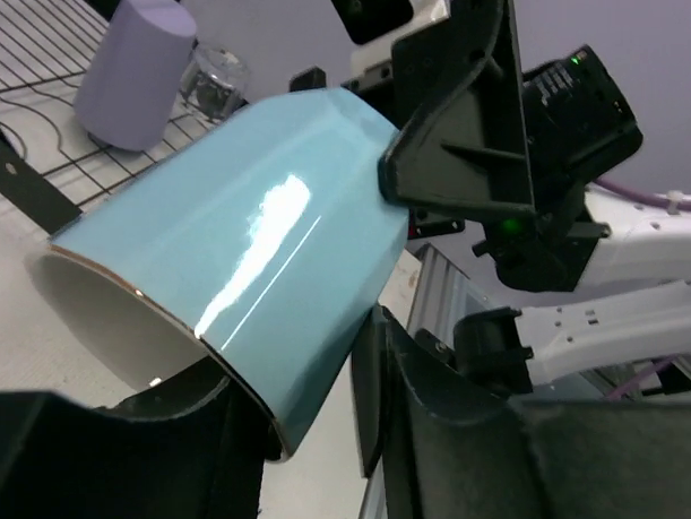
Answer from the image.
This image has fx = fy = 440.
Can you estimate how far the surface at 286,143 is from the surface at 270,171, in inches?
0.5in

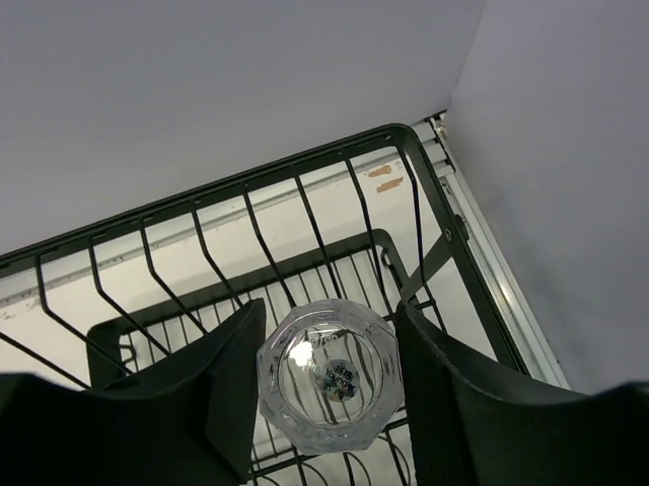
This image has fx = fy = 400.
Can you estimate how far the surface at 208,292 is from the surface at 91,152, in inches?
5.9in

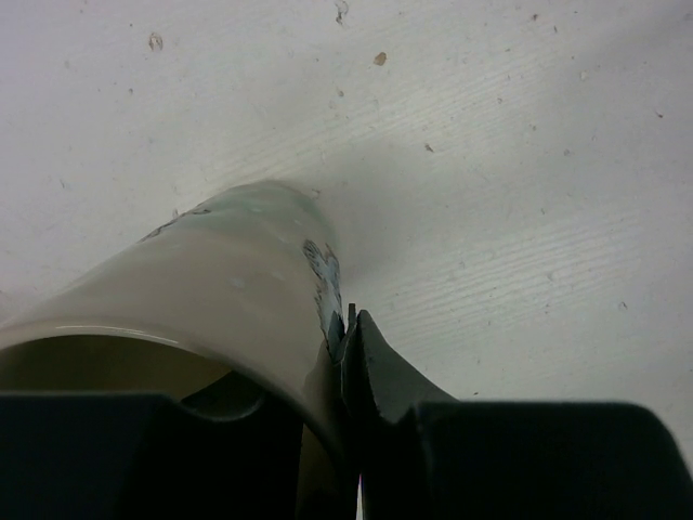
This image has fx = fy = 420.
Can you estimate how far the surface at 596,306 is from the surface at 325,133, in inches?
6.4in

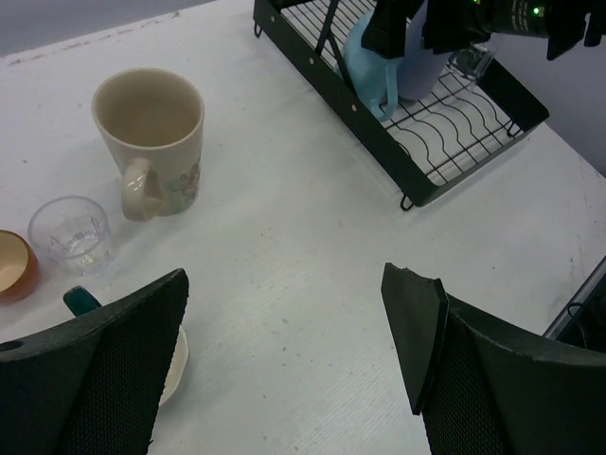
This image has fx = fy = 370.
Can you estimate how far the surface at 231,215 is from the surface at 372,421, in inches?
10.8in

